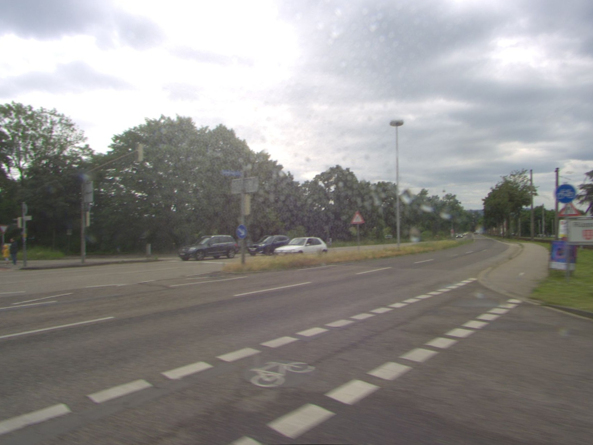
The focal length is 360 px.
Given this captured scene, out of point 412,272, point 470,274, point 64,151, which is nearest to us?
point 470,274

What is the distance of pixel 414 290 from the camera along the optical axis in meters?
9.12

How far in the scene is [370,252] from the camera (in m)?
22.6

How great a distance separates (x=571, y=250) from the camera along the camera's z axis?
1060 cm

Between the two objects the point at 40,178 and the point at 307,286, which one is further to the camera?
the point at 40,178

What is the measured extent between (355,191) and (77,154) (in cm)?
4087

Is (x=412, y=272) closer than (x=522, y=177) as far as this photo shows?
Yes

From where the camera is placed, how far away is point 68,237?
125 feet

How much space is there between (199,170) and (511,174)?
6530 cm

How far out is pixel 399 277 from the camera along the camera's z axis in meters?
11.8

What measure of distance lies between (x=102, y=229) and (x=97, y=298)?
37355 mm

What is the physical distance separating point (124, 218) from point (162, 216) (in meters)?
3.71

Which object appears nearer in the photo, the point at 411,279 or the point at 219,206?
the point at 411,279

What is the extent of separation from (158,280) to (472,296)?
909cm

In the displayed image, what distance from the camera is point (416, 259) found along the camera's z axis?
20711 mm

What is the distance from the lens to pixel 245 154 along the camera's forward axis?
43.5m

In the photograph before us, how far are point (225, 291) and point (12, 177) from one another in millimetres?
36887

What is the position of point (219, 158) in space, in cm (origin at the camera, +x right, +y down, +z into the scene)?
(-847, -675, 4071)

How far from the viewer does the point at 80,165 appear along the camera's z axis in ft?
130

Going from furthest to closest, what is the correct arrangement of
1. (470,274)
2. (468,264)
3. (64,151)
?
(64,151)
(468,264)
(470,274)

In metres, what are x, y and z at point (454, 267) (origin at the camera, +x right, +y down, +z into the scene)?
(6.55, 1.80, 14.72)

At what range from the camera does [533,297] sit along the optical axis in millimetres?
7839

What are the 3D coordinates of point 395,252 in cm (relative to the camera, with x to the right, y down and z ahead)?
(688, 198, 2488)
